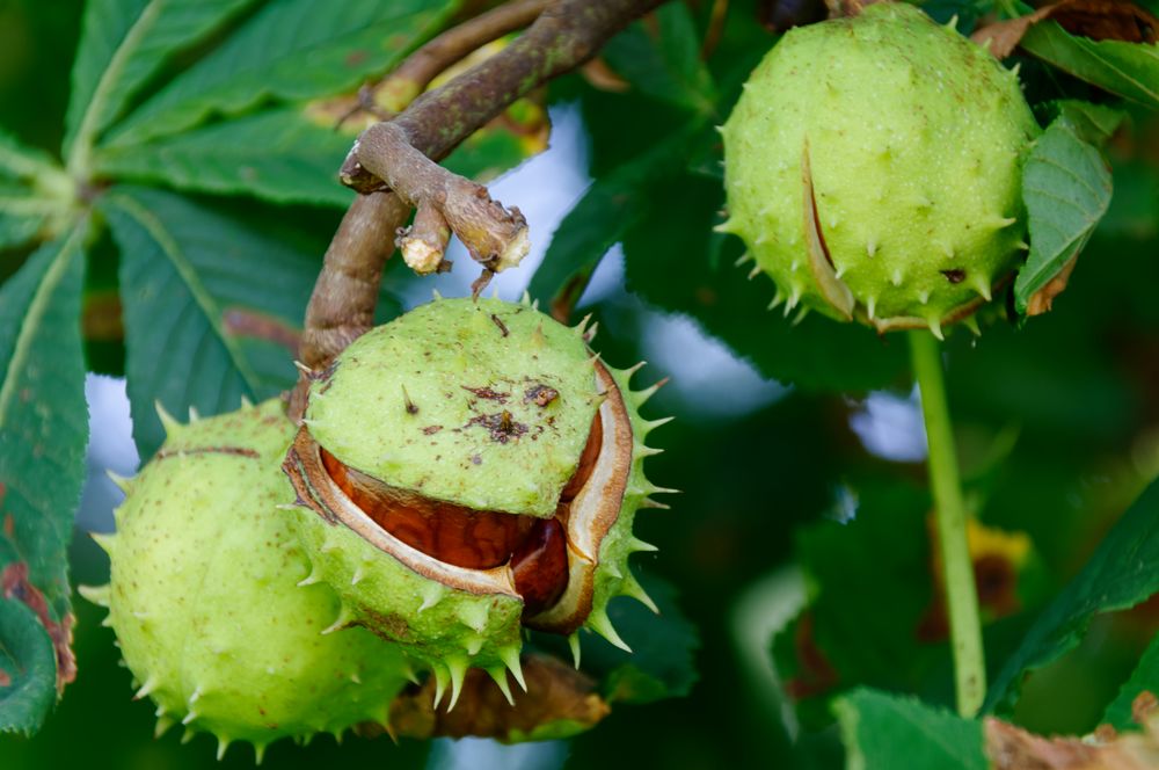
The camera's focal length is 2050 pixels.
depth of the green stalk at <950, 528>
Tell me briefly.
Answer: Close to 35.1 centimeters.
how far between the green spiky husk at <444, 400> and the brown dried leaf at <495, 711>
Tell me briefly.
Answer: Estimated: 7.8 centimeters.
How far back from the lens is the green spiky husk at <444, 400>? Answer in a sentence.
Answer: The green spiky husk at <444, 400> sits about 29.1 centimeters away.
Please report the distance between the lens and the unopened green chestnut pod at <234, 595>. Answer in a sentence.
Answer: I'd estimate 31.0 centimeters.
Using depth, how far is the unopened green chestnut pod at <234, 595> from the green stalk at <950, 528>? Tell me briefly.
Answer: Estimated: 12.3 centimeters.
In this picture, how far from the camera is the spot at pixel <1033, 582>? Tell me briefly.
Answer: Roughly 45.9 centimeters from the viewpoint.
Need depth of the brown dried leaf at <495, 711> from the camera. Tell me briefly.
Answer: Roughly 34.8 centimeters from the viewpoint.
